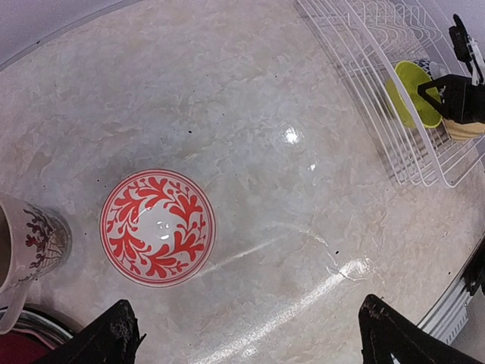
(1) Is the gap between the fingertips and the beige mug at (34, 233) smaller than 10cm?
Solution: nope
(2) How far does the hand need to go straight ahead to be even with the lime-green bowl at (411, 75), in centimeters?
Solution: 31.6cm
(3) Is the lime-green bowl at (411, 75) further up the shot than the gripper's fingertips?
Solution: yep
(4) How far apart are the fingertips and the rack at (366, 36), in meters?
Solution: 0.344m
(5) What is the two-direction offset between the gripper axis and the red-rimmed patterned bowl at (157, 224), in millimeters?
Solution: left 98mm / down 83mm
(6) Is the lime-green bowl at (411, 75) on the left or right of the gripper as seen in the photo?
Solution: right
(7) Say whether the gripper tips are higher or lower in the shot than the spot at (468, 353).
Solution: higher
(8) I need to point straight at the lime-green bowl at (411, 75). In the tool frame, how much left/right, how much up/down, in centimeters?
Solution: right 26.5cm / up 8.8cm
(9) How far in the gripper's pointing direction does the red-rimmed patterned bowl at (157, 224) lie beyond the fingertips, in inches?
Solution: 7.0in
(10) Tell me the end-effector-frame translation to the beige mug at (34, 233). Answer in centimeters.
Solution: left 18.0cm / down 3.0cm / forward 7.9cm
